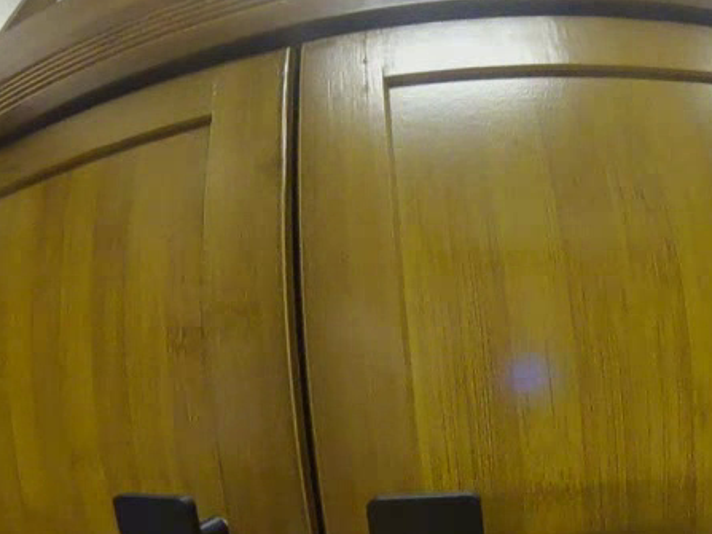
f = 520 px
What is the distance between the camera and the surface at 480,440?

The z-distance from the camera to the surface at 480,440 is 15 centimeters.

From where this photo was taken, how far away is the surface at 185,276?

The surface at 185,276 sits 19 centimeters from the camera.

Is the surface at 434,341 nearer than 11 centimeters to the camera or not? Write 1 for yes and 0 for no.

0

Quick one: depth of the surface at 303,426?

From where the picture was taken, the surface at 303,426 is about 16 centimeters away.

So how far away from us is the surface at 330,158 in this picture?

From where the picture was taken, the surface at 330,158 is about 18 centimeters away.

What's the distance between the surface at 389,340 and the surface at 185,276?

distance from the surface at 389,340 to the surface at 185,276 is roughly 8 centimeters

